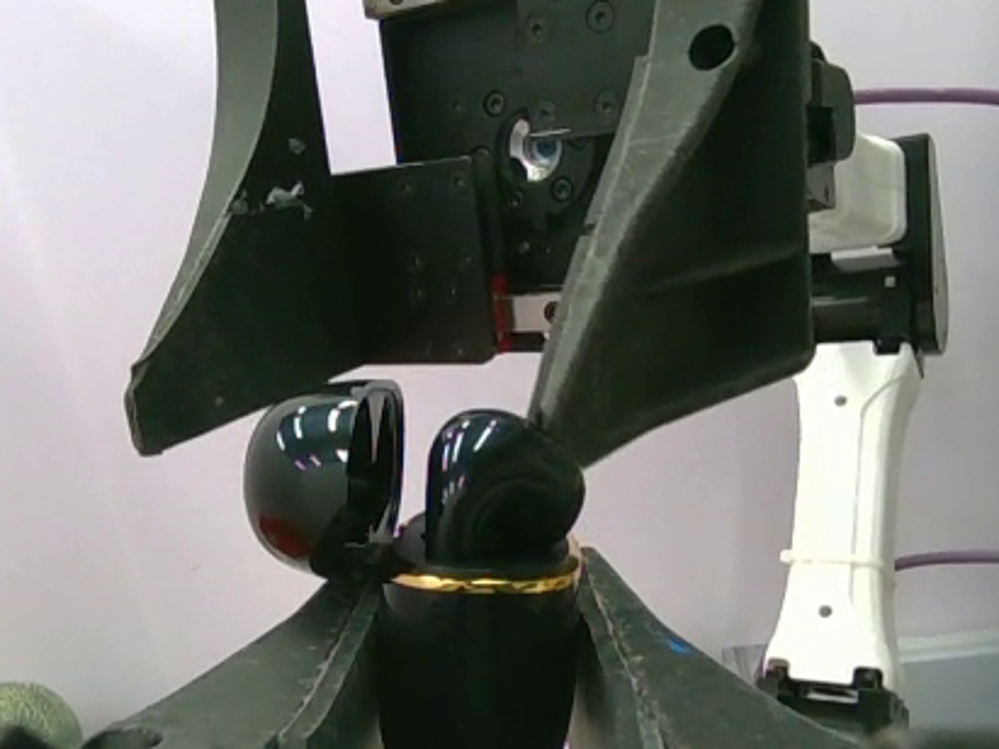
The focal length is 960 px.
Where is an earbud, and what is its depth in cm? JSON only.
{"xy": [324, 455], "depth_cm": 9.9}
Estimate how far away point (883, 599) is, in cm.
48.9
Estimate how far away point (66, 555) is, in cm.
86.2
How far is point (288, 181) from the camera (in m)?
0.223
